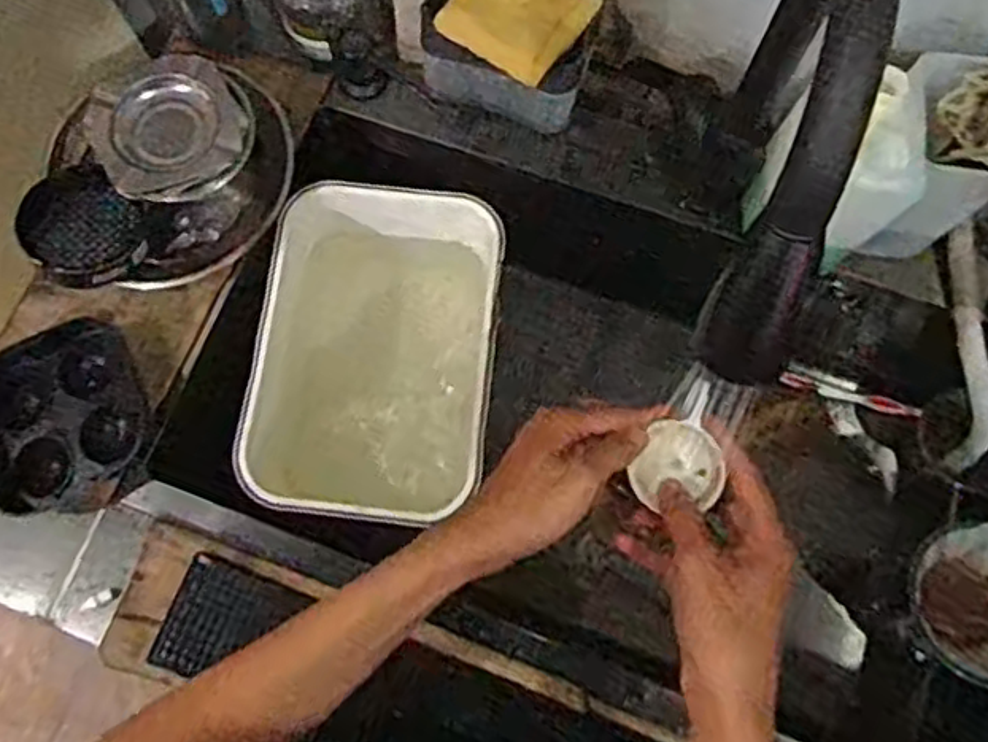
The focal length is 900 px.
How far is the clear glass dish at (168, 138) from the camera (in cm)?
73.5
